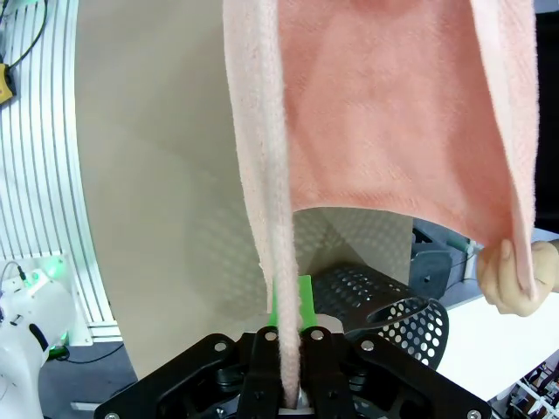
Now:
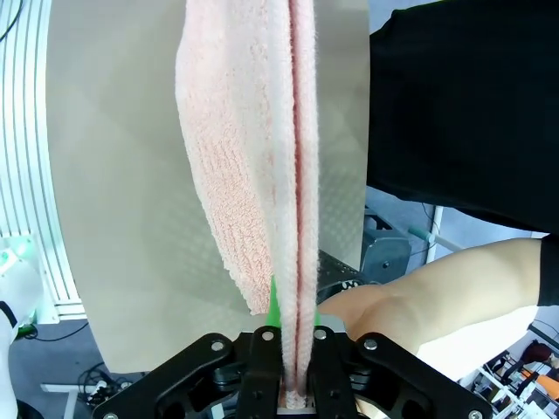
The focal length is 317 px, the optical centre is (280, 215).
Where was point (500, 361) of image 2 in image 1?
[537, 372]
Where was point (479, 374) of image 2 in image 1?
[516, 386]
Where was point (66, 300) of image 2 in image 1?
[100, 322]
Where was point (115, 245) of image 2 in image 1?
[154, 266]
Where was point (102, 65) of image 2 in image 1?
[135, 76]
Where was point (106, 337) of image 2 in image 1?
[144, 361]
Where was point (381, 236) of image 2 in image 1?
[422, 249]
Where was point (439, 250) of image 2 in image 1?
[477, 261]
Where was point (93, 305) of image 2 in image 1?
[130, 328]
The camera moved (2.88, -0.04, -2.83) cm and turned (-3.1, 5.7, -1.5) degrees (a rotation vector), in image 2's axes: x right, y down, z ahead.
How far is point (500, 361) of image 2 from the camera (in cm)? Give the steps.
Same point in image 1: (537, 372)
Lens distortion: too large to triangulate
Depth ≈ 307.1 cm
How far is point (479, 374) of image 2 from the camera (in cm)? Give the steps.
Same point in image 1: (516, 386)
Lens distortion: too large to triangulate
Depth ≈ 296.6 cm
